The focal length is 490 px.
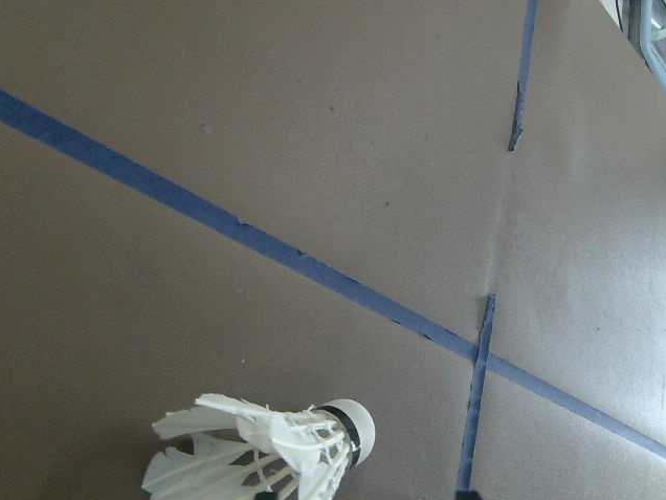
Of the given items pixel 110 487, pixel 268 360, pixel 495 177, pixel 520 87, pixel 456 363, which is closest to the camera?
pixel 110 487

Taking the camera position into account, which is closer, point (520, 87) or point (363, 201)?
point (363, 201)

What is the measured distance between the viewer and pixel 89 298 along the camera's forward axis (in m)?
0.17

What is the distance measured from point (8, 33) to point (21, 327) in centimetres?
10.2

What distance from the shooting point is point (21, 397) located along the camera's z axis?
0.503ft

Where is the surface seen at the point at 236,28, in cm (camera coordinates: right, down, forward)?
(-4.5, -10.2, 22.9)

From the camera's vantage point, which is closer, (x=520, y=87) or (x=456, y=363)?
(x=456, y=363)

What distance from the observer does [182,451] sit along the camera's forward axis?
0.584ft

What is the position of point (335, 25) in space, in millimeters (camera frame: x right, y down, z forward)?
(1, -121, 268)

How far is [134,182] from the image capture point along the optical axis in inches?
7.37

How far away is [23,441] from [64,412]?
0.044 feet

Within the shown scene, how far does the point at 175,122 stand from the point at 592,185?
1.169ft

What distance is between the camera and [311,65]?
0.828ft

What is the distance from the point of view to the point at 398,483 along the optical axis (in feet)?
0.78

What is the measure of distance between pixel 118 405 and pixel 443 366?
169mm

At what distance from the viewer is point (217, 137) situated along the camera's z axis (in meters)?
0.21

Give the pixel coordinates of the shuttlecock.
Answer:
(272,451)

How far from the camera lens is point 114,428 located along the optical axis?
16.7 centimetres
